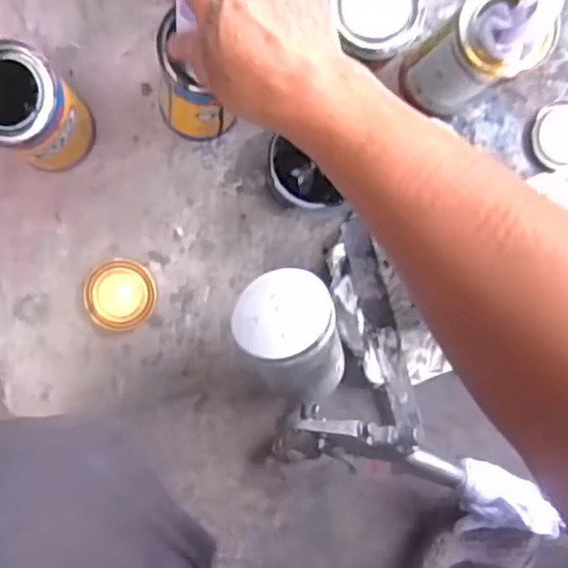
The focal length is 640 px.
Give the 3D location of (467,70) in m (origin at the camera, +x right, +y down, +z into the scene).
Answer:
(0.134, -0.160, 0.531)

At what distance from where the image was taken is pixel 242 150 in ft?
1.98

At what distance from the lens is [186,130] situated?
0.59 meters

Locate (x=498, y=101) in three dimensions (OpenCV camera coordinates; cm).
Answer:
(19.2, -16.7, 65.1)

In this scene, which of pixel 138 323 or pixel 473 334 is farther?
pixel 138 323

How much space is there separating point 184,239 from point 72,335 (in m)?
0.14

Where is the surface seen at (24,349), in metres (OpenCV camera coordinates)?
(-0.244, 0.062, 0.564)

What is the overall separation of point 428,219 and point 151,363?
353 millimetres

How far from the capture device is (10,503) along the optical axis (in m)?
0.30

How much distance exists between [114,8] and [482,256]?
0.45m

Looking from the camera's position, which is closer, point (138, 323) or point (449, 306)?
point (449, 306)

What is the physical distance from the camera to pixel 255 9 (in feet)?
1.22

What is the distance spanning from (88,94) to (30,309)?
0.20m

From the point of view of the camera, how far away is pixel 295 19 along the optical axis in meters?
0.38

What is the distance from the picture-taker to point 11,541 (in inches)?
11.63

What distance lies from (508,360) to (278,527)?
1.346 feet

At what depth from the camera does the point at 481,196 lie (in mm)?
290

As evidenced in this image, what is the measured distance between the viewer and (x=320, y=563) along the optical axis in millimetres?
629

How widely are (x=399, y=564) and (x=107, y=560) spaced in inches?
16.08

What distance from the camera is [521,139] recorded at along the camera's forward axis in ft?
2.13
